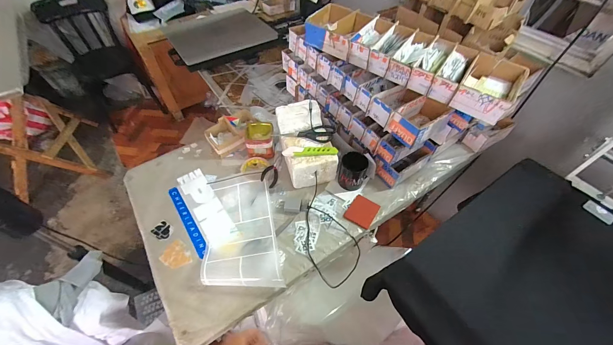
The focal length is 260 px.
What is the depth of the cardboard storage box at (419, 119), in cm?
74.3
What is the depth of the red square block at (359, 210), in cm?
77.8
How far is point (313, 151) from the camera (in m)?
0.75
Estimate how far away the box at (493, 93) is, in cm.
71.0
